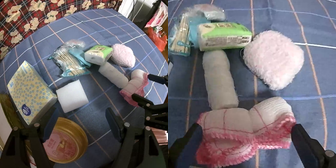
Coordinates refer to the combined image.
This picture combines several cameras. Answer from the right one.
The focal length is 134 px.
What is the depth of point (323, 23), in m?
0.222
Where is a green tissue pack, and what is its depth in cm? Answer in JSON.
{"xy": [222, 35], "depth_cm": 15.6}
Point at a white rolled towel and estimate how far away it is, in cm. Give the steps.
Location: (219, 78)
Opposite edges: (205, 82), (232, 78)
Size in the image = sqrt((232 - 205)^2 + (82 - 78)^2) = 27 px
Physical size: about 3.4 cm
Depth = focal length * physical size / size in the image = 134 * 3.4 / 27 = 16.9 cm
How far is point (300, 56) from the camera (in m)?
0.155
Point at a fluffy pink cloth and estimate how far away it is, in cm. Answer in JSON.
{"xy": [272, 59], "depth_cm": 15.4}
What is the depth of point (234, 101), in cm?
14.7
